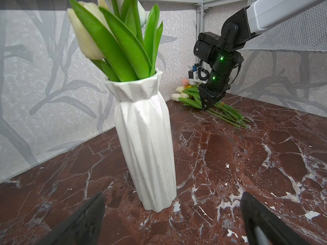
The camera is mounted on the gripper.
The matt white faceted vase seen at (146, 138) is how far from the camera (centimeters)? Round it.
18

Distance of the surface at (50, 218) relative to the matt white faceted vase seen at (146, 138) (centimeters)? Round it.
29

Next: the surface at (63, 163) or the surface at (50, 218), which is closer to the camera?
surface at (50, 218)

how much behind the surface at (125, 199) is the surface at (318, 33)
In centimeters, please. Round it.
11

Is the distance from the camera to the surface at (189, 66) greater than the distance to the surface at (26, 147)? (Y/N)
Y

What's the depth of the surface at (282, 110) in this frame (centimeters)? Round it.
50

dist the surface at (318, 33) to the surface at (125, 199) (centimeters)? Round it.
73

